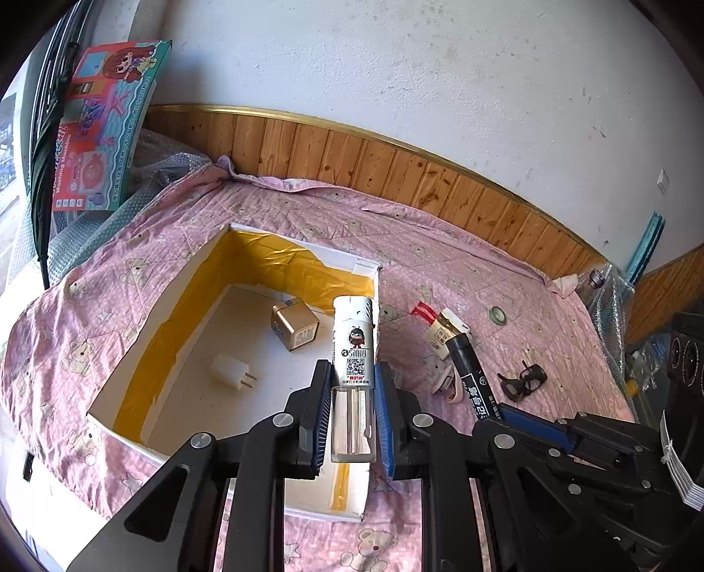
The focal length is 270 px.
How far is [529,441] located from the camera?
100 mm

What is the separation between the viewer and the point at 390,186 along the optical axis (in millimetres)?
704

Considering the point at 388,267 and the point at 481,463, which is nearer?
the point at 481,463

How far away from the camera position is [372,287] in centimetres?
35.4

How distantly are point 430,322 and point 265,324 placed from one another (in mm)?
293

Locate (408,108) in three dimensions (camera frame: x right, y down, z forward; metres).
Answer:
(0.144, -0.486, 0.559)

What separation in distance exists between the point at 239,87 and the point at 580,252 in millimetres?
1258

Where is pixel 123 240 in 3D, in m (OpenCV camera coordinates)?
(-0.474, -0.121, 0.403)

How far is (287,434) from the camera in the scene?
7.4 cm

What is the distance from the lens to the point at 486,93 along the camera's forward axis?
490 millimetres

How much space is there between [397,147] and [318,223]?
297mm

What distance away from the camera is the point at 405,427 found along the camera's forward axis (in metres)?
0.076

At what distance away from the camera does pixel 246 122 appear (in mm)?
597

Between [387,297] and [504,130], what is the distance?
580mm

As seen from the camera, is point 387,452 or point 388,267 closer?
point 387,452

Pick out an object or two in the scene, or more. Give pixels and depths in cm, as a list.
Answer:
- white lighter [354,343]: 12.3 cm
- white plug [231,372]: 29.4 cm
- white box [167,339]: 24.9 cm
- gold cube [296,327]: 34.3 cm

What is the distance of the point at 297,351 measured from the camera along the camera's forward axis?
36.6cm

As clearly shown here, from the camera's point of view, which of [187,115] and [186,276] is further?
[187,115]
